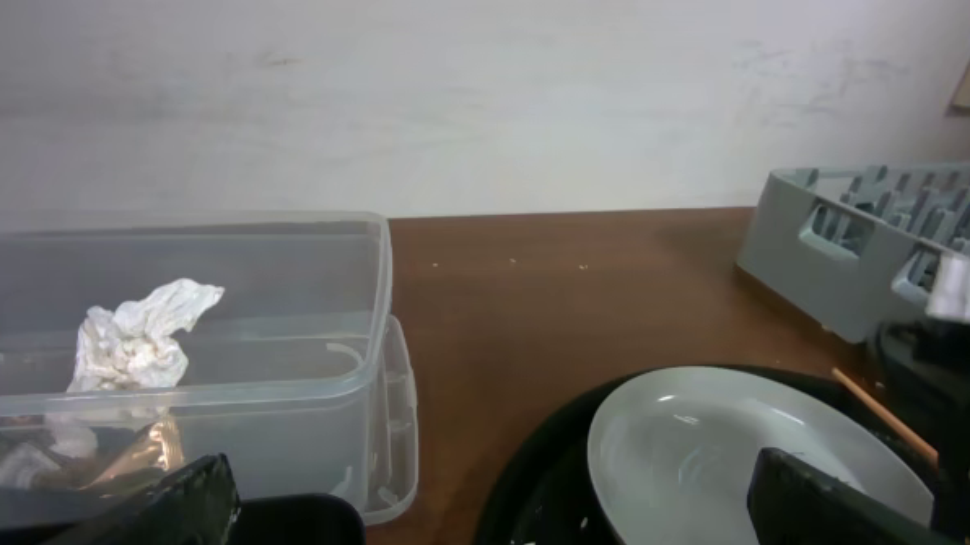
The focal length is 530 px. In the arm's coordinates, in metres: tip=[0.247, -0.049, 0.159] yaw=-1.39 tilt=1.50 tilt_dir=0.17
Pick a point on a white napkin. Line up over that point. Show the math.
White napkin: pixel (139, 332)
Spot straight below the gripper: below the image
Offset right in the image ≈ -0.211 m
Offset up in the image ≈ 0.201 m
Image right, in the arm's axes = (cos(yaw), sin(yaw)) = (cos(-1.39), sin(-1.39)) = (0.180, -0.984)
Image up, in the arm's axes = (-sin(yaw), cos(yaw)) = (0.984, 0.180)
Move = offset right * image right + offset up * image up = -0.211 * (0.180, -0.984) + 0.201 * (0.984, 0.180) = (0.160, 0.244) m
Target = tip + move = (0.247, -0.049) + (0.160, 0.244) = (0.407, 0.195) m
Distance to move = sqrt(0.160^2 + 0.244^2) = 0.292 m
Lined up to begin with (within 0.02 m)? 0.292 >= 0.02, so no
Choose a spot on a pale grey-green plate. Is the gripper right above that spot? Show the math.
Pale grey-green plate: pixel (741, 456)
Spot straight below the gripper: below the image
Offset right in the image ≈ 0.164 m
Offset up in the image ≈ 0.166 m
Image right, in the arm's axes = (cos(yaw), sin(yaw)) = (cos(-1.39), sin(-1.39)) = (0.180, -0.984)
Image up, in the arm's axes = (-sin(yaw), cos(yaw)) = (0.984, 0.180)
Move = offset right * image right + offset up * image up = 0.164 * (0.180, -0.984) + 0.166 * (0.984, 0.180) = (0.193, -0.131) m
Target = tip + move = (0.247, -0.049) + (0.193, -0.131) = (0.440, -0.180) m
Distance to move = sqrt(0.193^2 + (-0.131)^2) = 0.233 m
Lined up (within 0.02 m)? 0.233 >= 0.02, so no
